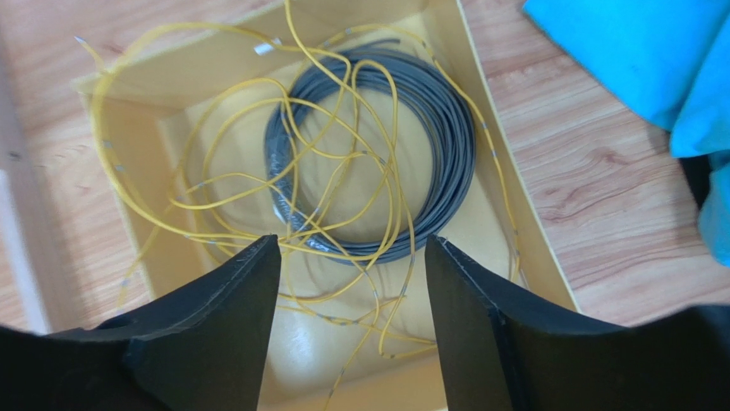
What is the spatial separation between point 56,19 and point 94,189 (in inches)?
4.69

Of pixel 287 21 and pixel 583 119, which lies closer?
pixel 287 21

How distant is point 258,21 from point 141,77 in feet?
0.225

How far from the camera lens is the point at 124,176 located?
8.02 inches

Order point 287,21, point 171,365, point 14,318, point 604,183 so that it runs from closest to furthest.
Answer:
point 171,365 → point 287,21 → point 604,183 → point 14,318

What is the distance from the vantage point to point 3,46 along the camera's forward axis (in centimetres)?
26.5

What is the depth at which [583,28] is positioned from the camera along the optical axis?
0.735ft

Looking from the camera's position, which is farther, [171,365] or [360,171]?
[360,171]

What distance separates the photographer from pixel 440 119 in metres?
0.225

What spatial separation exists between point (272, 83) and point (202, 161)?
0.212 feet

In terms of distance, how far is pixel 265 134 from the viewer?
0.784ft

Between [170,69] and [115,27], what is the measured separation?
0.095 meters

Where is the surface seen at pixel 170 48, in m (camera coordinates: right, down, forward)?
(-0.094, -0.076, 0.191)

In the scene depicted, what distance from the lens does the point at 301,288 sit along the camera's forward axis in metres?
0.241

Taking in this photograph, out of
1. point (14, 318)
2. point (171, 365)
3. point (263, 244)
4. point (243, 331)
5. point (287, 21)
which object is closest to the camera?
point (171, 365)

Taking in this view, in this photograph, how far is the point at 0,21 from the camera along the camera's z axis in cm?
26.6

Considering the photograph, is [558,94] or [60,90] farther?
[60,90]

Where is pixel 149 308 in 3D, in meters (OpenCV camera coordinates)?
(-0.045, 0.021, 0.083)

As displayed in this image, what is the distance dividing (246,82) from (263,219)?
8.3 centimetres

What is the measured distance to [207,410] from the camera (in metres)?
0.080

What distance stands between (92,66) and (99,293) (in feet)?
0.488

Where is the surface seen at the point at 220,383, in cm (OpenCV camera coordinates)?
(-3.1, 3.8, 8.7)

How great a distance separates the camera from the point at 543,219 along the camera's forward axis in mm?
229
